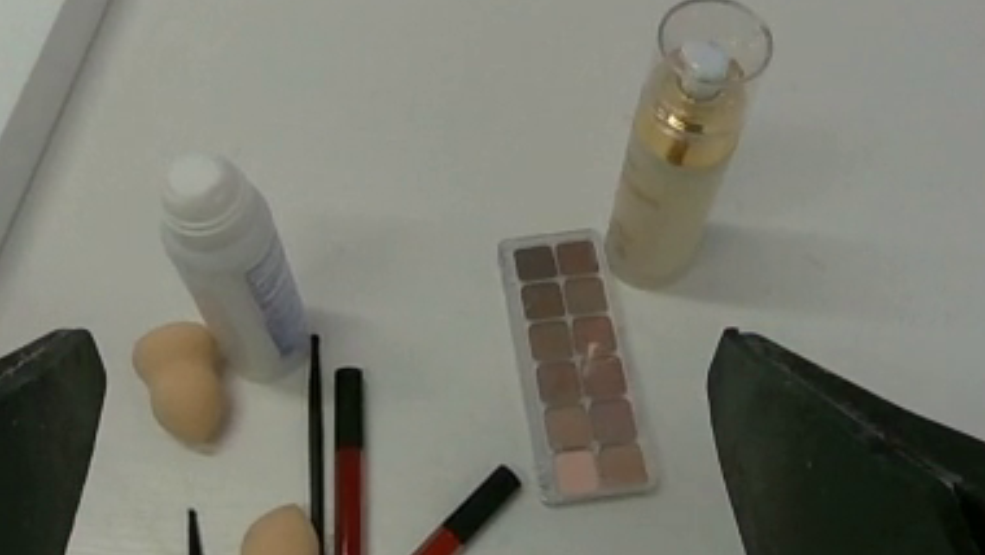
[request] Relative to the sponge, which way is the long nude palette in the photo: right or left? Return JSON.
[reply] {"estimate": "right"}
[request] Looking at this image, if the gripper moves 3 inches forward, will the fingertips travel beyond the sponge? Return JSON.
[reply] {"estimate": false}
